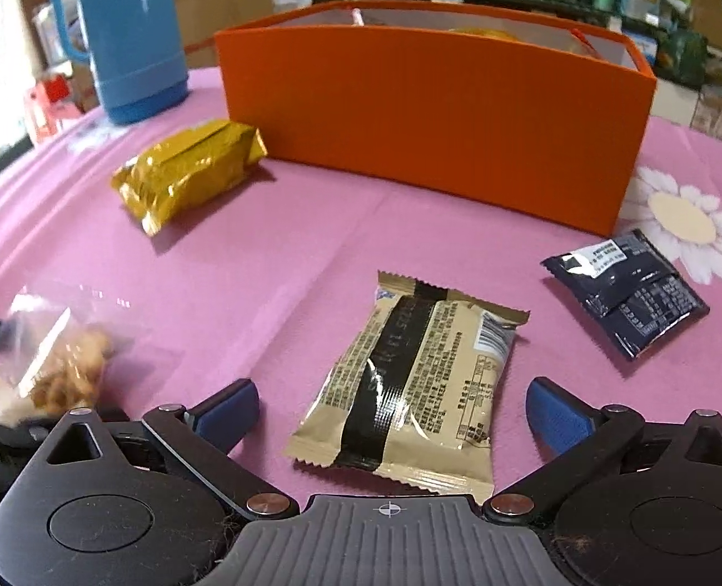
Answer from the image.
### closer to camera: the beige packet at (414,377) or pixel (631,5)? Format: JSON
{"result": "beige packet at (414,377)"}

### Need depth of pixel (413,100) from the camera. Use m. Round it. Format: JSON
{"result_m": 0.21}

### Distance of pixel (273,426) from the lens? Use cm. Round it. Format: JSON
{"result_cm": 15}

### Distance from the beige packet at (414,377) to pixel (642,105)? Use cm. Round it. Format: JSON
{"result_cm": 17}

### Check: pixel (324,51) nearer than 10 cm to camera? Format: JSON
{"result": false}

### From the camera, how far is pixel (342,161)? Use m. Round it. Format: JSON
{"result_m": 0.27}

